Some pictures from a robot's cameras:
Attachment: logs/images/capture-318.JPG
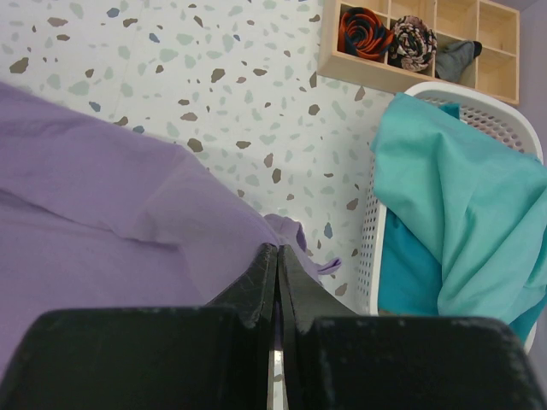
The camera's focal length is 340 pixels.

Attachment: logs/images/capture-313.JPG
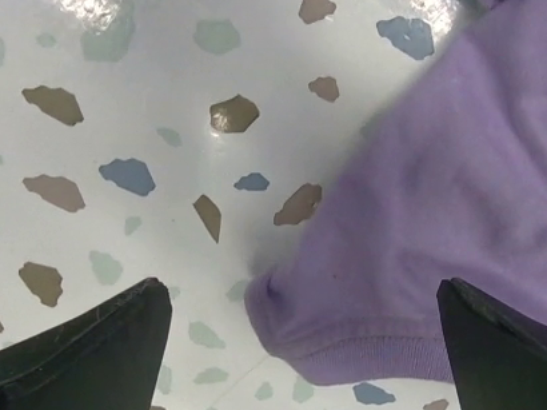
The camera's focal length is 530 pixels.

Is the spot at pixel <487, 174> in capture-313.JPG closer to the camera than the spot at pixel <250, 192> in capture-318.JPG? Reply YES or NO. YES.
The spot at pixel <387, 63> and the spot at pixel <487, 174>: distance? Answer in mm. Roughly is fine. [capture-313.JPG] 49 mm.
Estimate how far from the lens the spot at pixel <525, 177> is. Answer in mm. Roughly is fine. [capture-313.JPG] 164 mm.
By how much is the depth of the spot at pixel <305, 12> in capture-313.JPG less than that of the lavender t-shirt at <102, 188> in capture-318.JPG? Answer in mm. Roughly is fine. 225 mm.
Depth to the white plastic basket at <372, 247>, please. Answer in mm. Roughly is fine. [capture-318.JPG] 413 mm.
